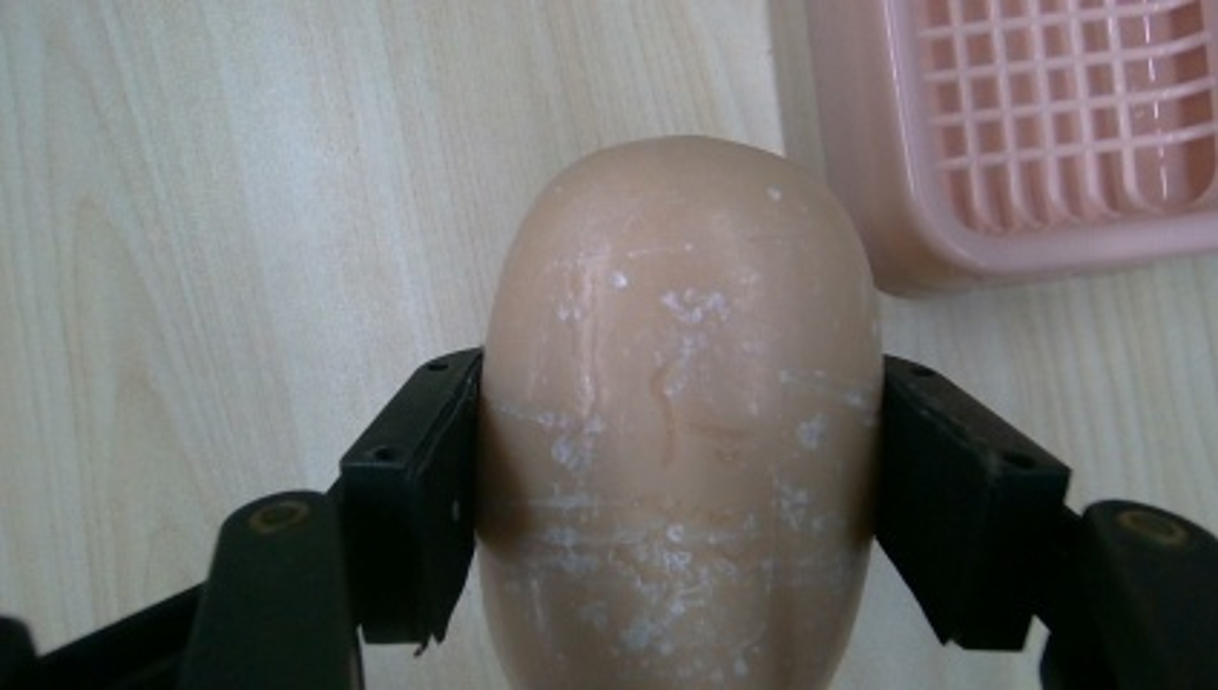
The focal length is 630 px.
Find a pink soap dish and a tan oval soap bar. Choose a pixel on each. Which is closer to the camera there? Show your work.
Pink soap dish: pixel (1021, 110), depth ~ 14.0 cm
Tan oval soap bar: pixel (682, 369), depth ~ 6.7 cm
Depths: 6.7 < 14.0
Closer: tan oval soap bar
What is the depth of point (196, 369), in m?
0.152
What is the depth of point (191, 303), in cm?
15.2
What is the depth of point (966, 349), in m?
0.155
